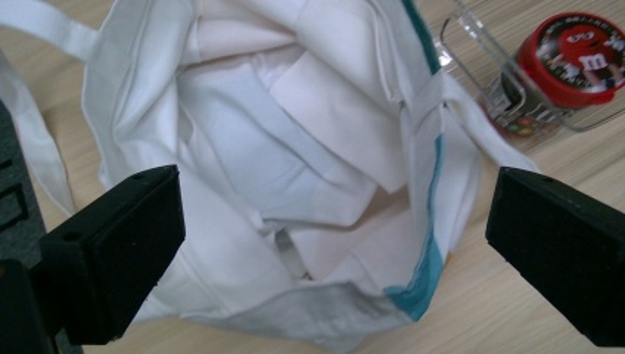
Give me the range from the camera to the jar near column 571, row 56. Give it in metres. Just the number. 0.205
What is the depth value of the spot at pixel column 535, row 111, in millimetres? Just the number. 228
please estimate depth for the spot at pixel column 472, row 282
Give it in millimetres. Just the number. 249
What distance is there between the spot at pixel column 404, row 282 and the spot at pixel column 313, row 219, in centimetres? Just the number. 7.8
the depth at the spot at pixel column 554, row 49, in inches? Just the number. 8.2
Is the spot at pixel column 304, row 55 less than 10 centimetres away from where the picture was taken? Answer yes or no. no
